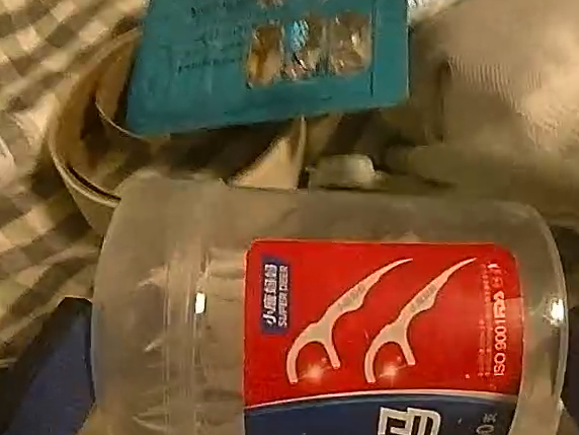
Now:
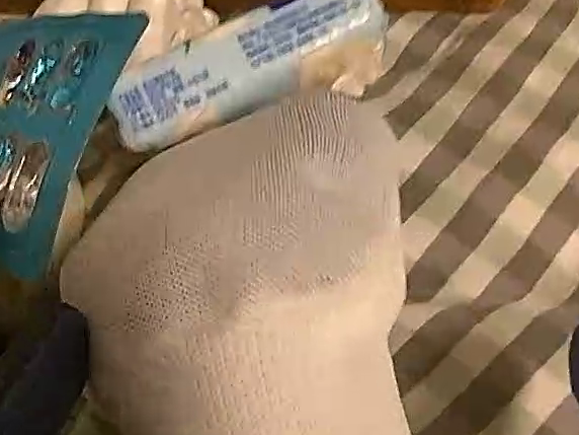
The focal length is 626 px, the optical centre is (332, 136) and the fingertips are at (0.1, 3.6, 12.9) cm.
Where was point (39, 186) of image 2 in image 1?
[370, 39]
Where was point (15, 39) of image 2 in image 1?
out of view
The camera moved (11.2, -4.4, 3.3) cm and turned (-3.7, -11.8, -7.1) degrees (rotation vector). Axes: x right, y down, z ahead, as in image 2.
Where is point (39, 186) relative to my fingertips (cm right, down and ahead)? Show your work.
In image 1: (370, 39)
Lens distortion: significant, but it mostly cancels in the depth
With the camera's turn undone = (370, 39) rotated by (3.7, 11.8, 7.1) degrees = (519, 7)
Disparity in x = 519 - 39 = 480 px
Pixels from centre = 519 - 332 = 187 px
Depth = (focal length × move right - pixels from centre × move ahead) / disparity = (626 × 11.2 - 187 × 3.3) / 480 = (7011.2 - 617.1) / 480 = 6394.1 / 480 = 13.3 cm
Right of the camera ≈ -6.8 cm
Down from the camera ≈ 1.1 cm
Offset = (right, down, depth) - fingertips = (-6.8, 1.1, 13.3) - (0.1, 3.6, 12.9) = (-6.9, -2.5, 0.4) cm
Is that point where the fingertips would close? no
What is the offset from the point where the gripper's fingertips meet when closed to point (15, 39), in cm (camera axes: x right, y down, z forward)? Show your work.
In image 1: out of view, so can't triangulate
Depth ≈ 16.3 cm
Right of the camera ≈ -9.2 cm
Down from the camera ≈ -2.8 cm
Offset = (right, down, depth) - fingertips = (-9.2, -2.8, 16.3) - (0.1, 3.6, 12.9) = (-9.3, -6.4, 3.4) cm
Is that point where the fingertips would close? no
